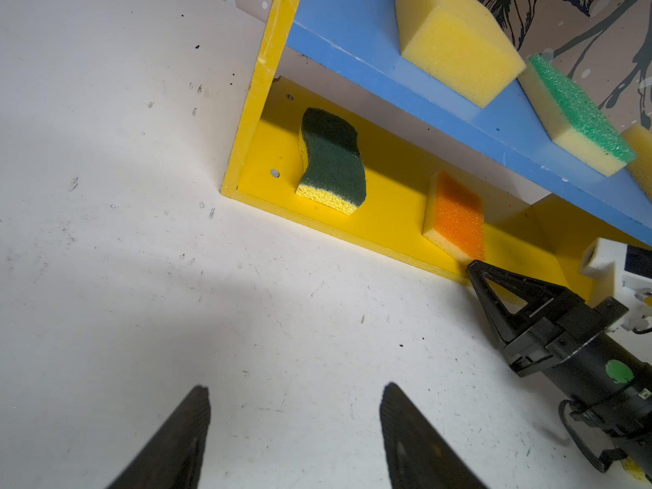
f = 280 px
- In the direction the gripper is pointing, how far off is the wavy dark-green sponge (metres)?
- 0.218 m forward.
- Is the wavy dark-green sponge sitting left or right of the fingertips?
- I'm going with right.
